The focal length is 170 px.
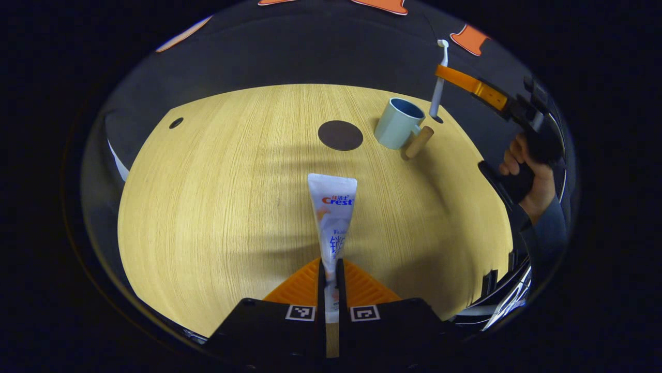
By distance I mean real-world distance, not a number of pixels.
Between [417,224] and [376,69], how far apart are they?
0.491m

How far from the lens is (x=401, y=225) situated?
24.6 centimetres

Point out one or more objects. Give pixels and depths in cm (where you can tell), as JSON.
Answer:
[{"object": "dark round coaster", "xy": [341, 135], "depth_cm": 32.3}, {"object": "white toothpaste tube", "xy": [334, 207], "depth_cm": 12.2}, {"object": "wooden desktop", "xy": [217, 197], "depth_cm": 22.9}, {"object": "sleeve", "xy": [548, 228]}, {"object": "pale blue cup", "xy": [398, 123], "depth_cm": 26.2}, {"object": "white toothbrush", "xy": [439, 83]}]

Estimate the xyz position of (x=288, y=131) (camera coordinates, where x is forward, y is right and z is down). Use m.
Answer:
(0.316, -0.087, -0.136)

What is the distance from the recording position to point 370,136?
13.18 inches

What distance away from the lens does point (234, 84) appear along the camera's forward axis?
0.349m

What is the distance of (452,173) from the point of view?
0.318m

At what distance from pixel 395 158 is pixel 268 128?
278 mm

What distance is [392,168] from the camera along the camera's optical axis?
0.301 meters

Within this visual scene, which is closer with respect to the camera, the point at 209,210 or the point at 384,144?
the point at 209,210

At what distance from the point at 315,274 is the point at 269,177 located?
198mm

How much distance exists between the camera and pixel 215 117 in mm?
318

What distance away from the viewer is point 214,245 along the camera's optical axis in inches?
7.56

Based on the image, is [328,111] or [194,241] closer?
[194,241]

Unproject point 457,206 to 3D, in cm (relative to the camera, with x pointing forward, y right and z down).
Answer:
(27.7, 27.4, 4.3)

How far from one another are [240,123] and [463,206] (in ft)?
1.802

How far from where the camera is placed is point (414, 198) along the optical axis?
0.274 m

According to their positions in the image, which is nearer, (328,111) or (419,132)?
(419,132)
